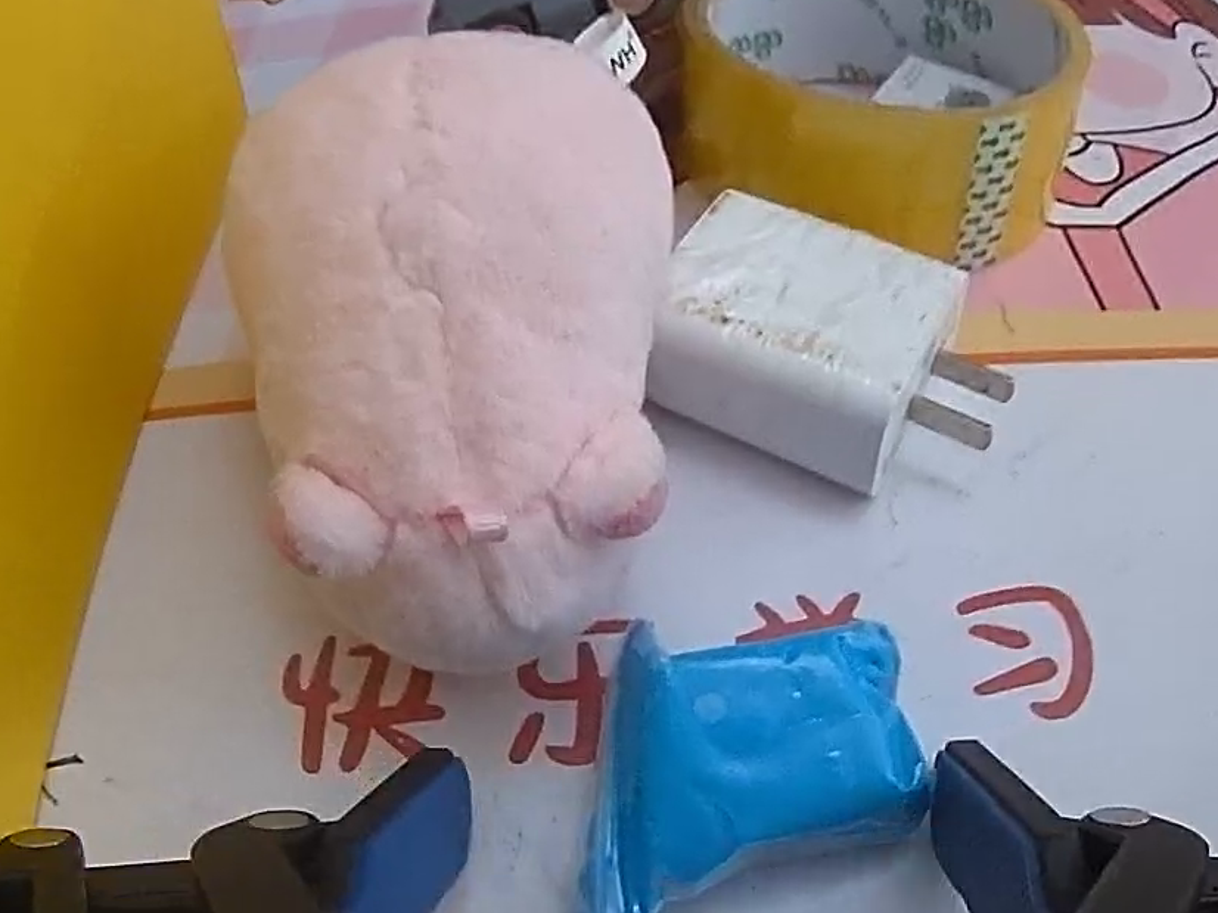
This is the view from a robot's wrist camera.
the spot where the blue wrapped packet located at (755, 766) is: what camera-relative move (left/right, up/down, forward/back) gets the pink plush pig located at (451, 354) there?
A: left: 38 mm, then down: 54 mm, then forward: 9 mm
B: right: 38 mm, then down: 54 mm, then forward: 9 mm
C: right: 38 mm, then up: 54 mm, then forward: 9 mm
D: left: 38 mm, then up: 54 mm, then forward: 9 mm
Answer:
B
Which horizontal direction does the pink plush pig take toward the white charger plug in this image, right or left?
A: left
B: right
Answer:
B
Estimate the width of the pink plush pig: is it above 80 mm?
A: No
B: Yes
Answer:
A
relative to the white charger plug, is the blue wrapped packet down or up in the photo
A: up
B: down
Answer:
B
